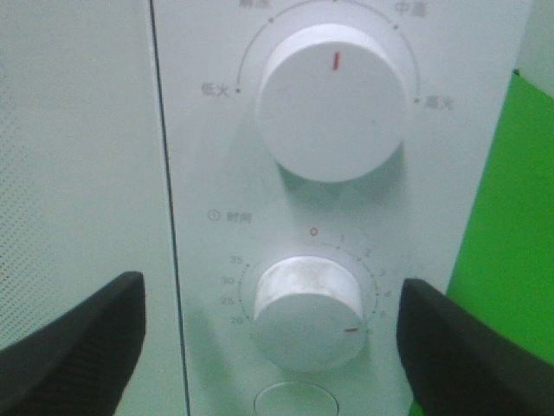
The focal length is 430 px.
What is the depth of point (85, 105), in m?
0.122
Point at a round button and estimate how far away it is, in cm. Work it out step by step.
Position in the image: (294, 401)
Opposite edges: (254, 398), (335, 398)
Span in pixels = 335 − 254 = 81 px
Physical span ≈ 3.3 cm
Depth = focal length × physical span ÷ span in pixels = 430 × 3.3 ÷ 81 = 17.5 cm
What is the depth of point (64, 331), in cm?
8.0
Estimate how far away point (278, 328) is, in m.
0.137
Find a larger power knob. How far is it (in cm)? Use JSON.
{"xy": [333, 103], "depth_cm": 10.2}
